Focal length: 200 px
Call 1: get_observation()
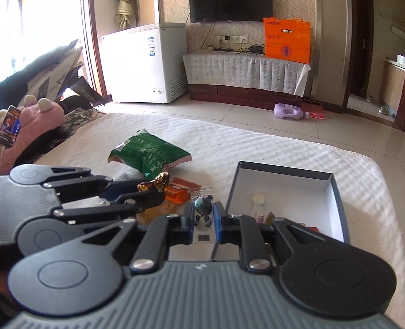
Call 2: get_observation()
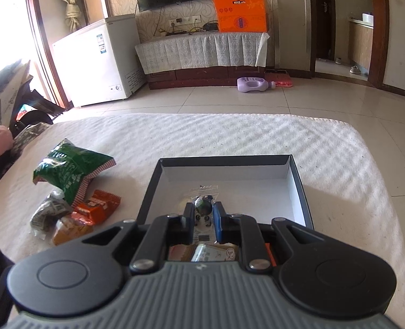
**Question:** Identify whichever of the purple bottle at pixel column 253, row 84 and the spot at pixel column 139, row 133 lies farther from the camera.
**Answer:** The purple bottle at pixel column 253, row 84

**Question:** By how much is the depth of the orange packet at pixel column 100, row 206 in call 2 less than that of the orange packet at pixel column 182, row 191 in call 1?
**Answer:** 7.5 centimeters

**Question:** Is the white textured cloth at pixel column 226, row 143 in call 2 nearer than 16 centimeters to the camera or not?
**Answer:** No

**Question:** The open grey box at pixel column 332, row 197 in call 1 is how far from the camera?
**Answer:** Roughly 27.0 centimeters

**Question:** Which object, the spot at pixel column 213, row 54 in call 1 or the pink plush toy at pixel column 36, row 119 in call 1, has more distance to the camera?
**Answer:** The spot at pixel column 213, row 54 in call 1

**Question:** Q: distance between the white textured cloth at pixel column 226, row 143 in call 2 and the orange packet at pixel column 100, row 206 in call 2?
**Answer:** Roughly 22.0 centimeters

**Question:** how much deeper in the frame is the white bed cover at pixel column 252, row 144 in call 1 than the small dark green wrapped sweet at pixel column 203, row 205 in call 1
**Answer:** Roughly 32.8 centimeters

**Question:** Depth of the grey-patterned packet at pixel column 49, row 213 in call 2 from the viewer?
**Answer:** Roughly 22.1 centimeters

